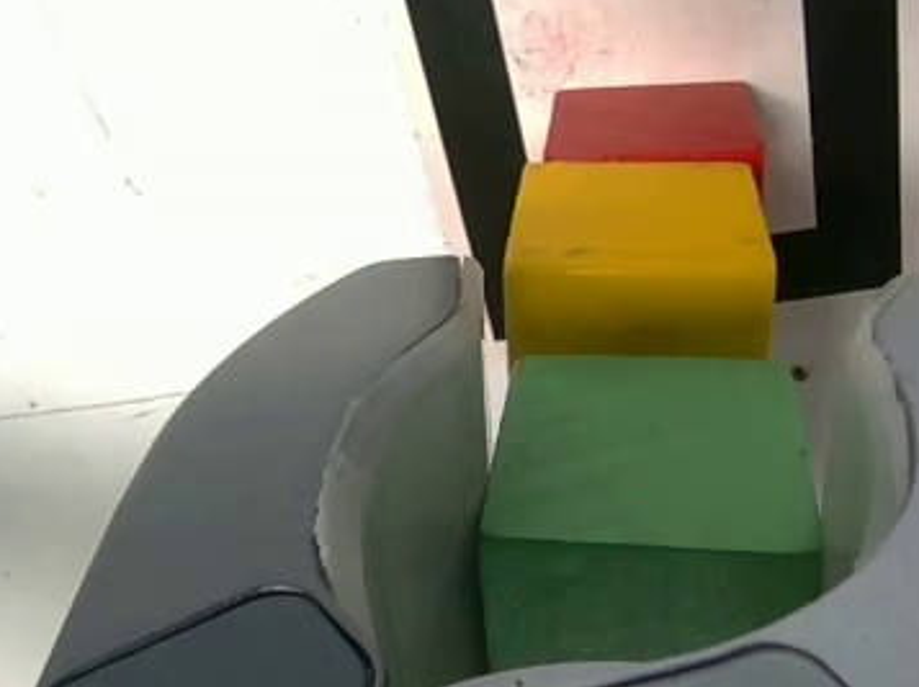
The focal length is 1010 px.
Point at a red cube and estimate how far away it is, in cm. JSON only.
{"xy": [652, 127], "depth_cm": 19.5}
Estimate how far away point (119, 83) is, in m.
0.227
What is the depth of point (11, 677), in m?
0.356
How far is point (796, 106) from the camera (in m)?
0.212
